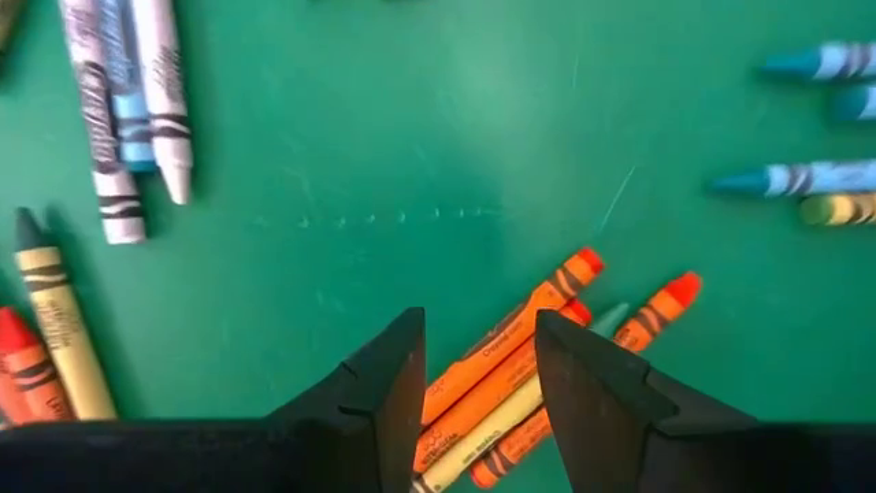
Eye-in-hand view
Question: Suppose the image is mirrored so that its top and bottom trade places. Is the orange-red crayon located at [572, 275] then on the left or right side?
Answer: right

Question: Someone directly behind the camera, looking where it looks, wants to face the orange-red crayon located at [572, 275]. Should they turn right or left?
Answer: right

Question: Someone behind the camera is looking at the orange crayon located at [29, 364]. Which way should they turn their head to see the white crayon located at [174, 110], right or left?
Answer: right

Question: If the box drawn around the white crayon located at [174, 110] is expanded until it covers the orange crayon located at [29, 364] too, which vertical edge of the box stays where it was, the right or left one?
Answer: right

